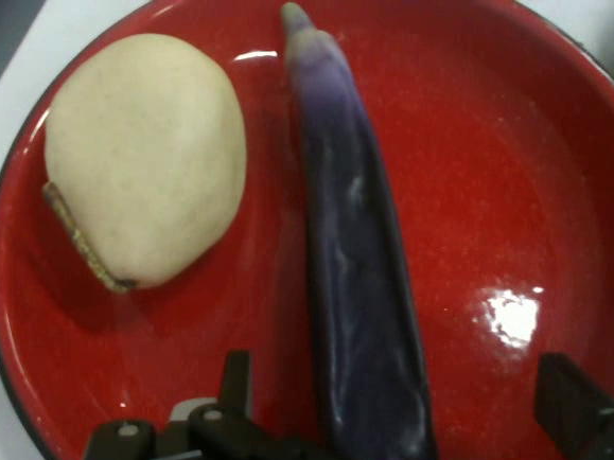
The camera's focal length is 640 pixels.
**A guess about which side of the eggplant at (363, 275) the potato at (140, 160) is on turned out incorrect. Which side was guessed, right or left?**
right

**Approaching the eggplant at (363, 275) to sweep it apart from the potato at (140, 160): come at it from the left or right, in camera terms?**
left

